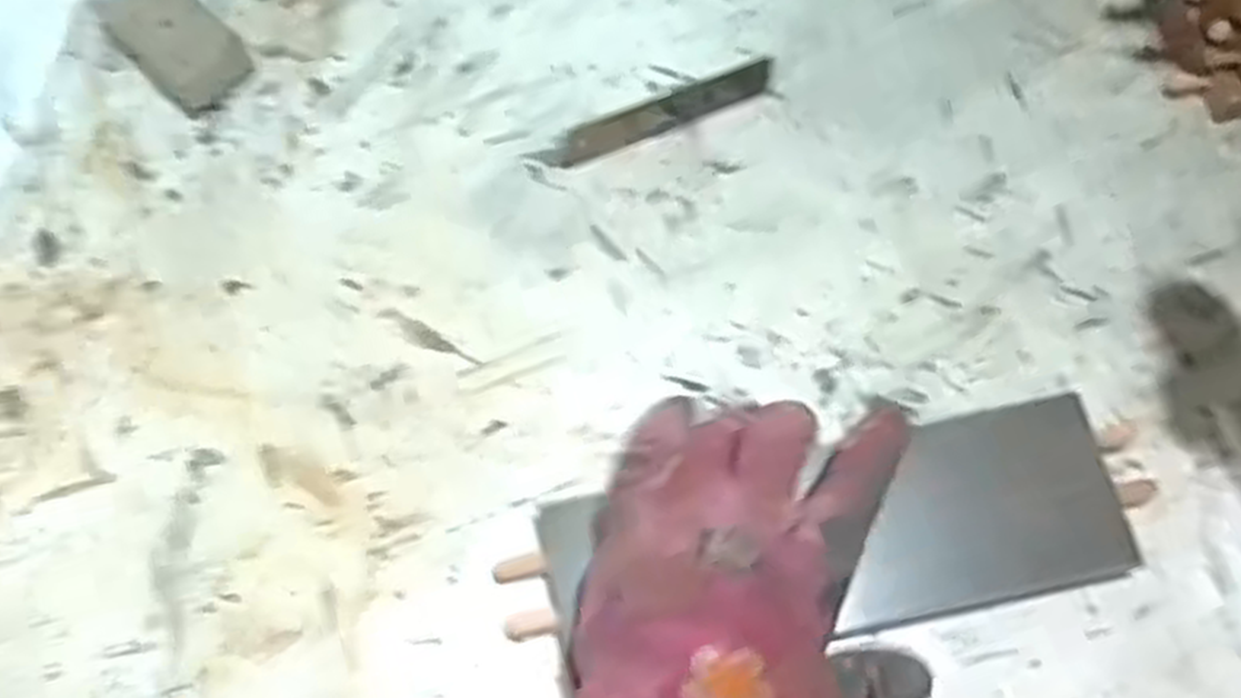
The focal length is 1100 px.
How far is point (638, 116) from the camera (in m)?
0.47
